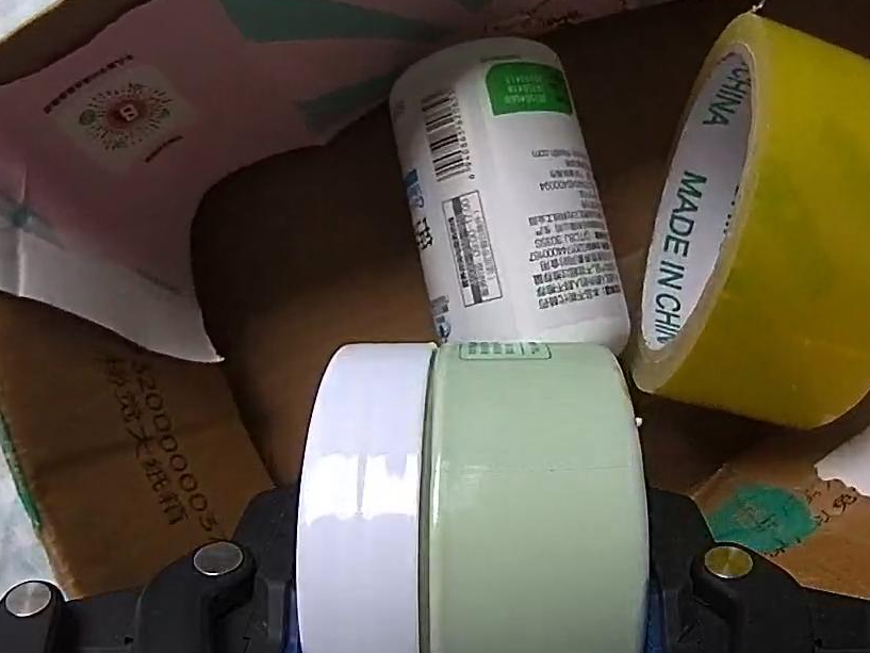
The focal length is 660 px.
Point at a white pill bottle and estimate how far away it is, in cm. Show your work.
Pixel: (502, 194)
Edges: (415, 224), (596, 185)
Size in pixels = √((596 - 415)² + (224 - 185)²) = 185 px
Physical size ≈ 4.6 cm
Depth = focal length × physical size / size in pixels = 660 × 4.6 / 185 = 16.4 cm
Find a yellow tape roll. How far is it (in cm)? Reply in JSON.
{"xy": [780, 314], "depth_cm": 11.3}
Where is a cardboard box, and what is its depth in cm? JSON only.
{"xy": [300, 276], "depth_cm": 19.2}
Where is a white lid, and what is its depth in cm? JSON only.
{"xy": [359, 496], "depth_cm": 7.9}
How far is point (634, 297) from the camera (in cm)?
19.0
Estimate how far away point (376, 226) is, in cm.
19.4
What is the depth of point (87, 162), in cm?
14.3
